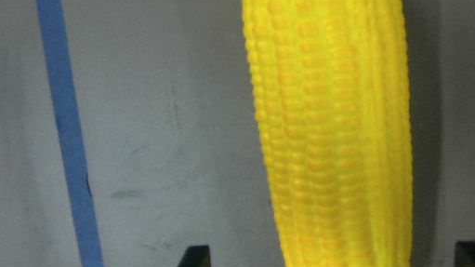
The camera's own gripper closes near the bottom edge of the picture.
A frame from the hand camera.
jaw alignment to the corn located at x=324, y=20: left 0.4cm and up 8.5cm
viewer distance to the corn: 12.6cm
